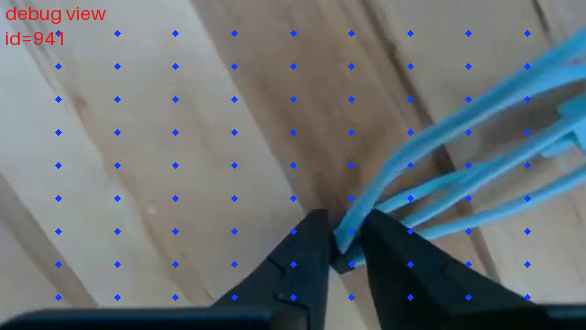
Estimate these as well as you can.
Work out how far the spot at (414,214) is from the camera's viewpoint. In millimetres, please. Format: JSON {"answer_mm": 107}
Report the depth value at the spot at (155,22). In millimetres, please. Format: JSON {"answer_mm": 100}
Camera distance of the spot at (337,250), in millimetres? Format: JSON {"answer_mm": 104}
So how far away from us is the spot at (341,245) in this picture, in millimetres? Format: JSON {"answer_mm": 103}
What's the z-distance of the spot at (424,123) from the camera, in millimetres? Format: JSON {"answer_mm": 101}
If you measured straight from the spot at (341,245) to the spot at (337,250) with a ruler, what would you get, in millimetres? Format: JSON {"answer_mm": 2}
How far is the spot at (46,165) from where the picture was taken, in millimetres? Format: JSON {"answer_mm": 120}
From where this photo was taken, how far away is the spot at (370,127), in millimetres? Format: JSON {"answer_mm": 103}
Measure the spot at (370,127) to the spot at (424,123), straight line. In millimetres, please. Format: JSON {"answer_mm": 15}
